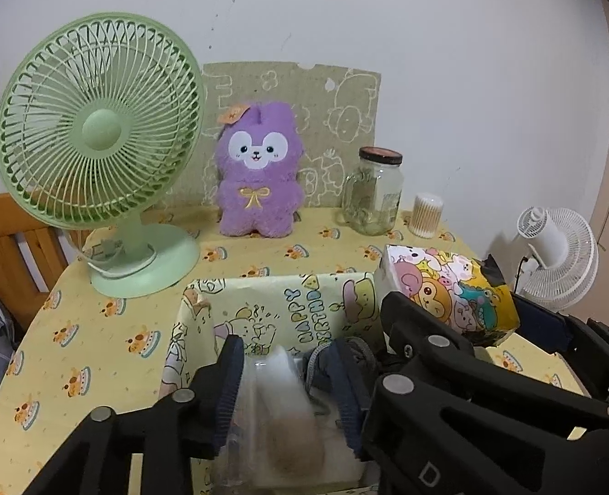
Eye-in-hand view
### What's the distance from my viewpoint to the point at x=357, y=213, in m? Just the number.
0.460

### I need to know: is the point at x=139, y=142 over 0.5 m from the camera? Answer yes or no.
No.

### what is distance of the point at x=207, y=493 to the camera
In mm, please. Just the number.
104

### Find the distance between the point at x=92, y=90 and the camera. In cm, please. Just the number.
15.6

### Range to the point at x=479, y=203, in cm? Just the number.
61.4

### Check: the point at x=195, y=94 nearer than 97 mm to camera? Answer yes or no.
No.

